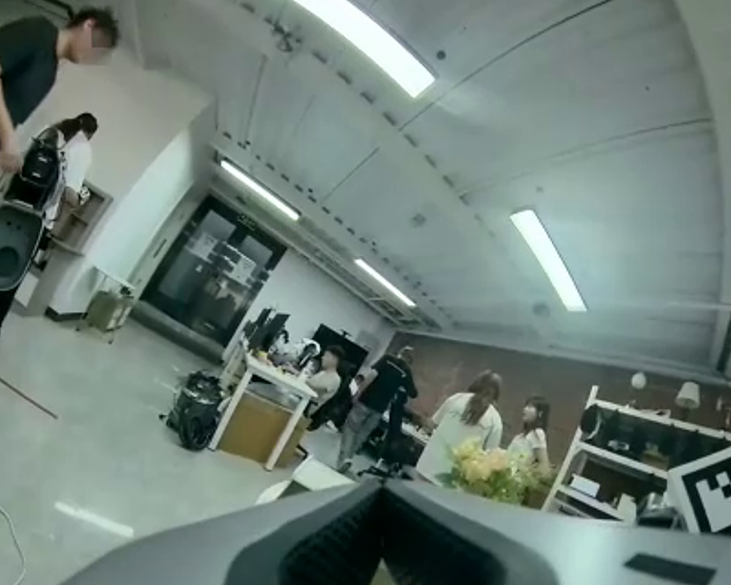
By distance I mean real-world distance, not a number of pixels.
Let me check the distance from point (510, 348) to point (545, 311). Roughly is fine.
approx. 5ft
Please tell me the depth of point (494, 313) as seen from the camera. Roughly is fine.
approx. 13ft
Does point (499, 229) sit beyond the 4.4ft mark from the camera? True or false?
true
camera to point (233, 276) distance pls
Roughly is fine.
approx. 15ft
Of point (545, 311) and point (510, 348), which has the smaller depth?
point (545, 311)
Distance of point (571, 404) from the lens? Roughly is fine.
approx. 9ft
